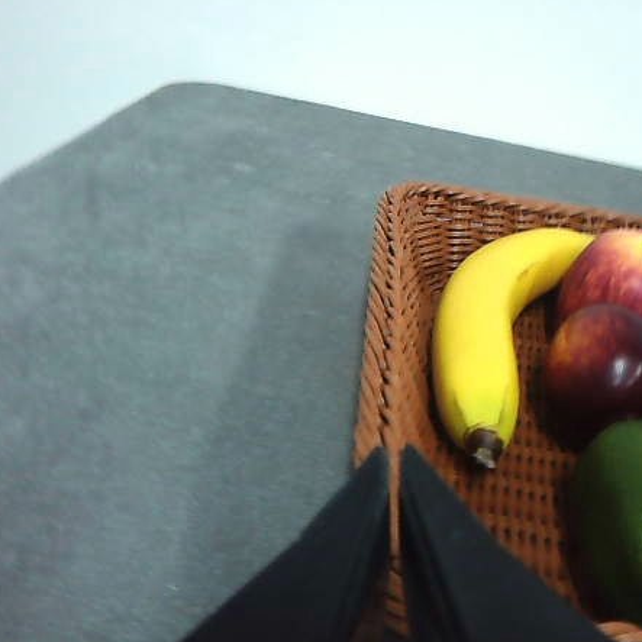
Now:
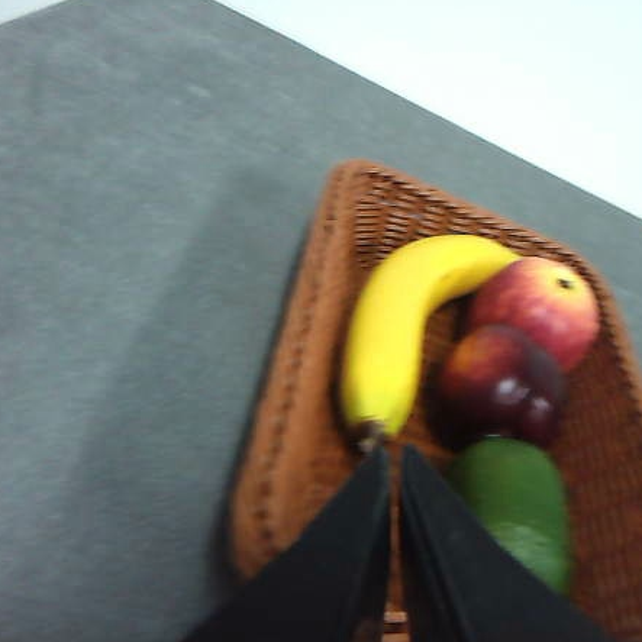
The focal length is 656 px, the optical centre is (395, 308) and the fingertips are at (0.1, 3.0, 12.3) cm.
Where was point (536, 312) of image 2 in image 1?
[632, 284]
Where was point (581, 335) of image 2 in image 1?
out of view
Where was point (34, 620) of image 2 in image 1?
out of view
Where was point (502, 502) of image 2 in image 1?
out of view
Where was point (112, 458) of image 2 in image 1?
[220, 519]
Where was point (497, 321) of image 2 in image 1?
[591, 302]
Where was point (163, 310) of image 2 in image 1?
[245, 368]
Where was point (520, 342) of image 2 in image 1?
[623, 316]
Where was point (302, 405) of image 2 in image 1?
[400, 419]
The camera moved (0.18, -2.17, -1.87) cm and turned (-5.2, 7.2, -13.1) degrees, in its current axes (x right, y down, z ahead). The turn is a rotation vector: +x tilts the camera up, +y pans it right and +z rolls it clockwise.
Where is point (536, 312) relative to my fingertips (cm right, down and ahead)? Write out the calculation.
In image 1: (632, 284)
Lens distortion: small
Corrected for the turn = (632, 284) rotated by (5.2, -7.2, 13.1) degrees = (550, 270)
Shift in y = 270 - 312 = -42 px
Pixels from centre = 270 - 308 = -38 px
Depth = (focal length · move down - pixels from centre · move ahead) / shift = (656 · (-2.17) - (-38) · (-1.87)) / (-42) = (-1423.52 - 71.06) / (-42) = -1494.58 / (-42) = 35.6 cm
Right of the camera = (x - centre x) · depth / focal length = (536 - 395) · 35.6 / 656 = 7.7 cm
Down from the camera = (y - centre y) · depth / focal length = (312 - 308) · 35.6 / 656 = 0.2 cm
Offset = (right, down, depth) - fingertips = (7.7, 0.2, 35.6) - (0.1, 3.0, 12.3) = (7.6, -2.8, 23.3) cm
Would the fingertips close on that exact spot? no
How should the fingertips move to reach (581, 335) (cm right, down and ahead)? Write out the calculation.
In image 1: out of view, so can't triangulate
Estimated depth ≈ 35.5 cm
Right of the camera = (x - centre x) · depth / focal length = (581 - 395) · 35.5 / 656 = 10.1 cm
Down from the camera = (y - centre y) · depth / focal length = (335 - 308) · 35.5 / 656 = 1.5 cm
Offset = (right, down, depth) - fingertips = (10.1, 1.5, 35.5) - (0.1, 3.0, 12.3) = (10.0, -1.5, 23.2) cm
Would the fingertips close on that exact spot? no
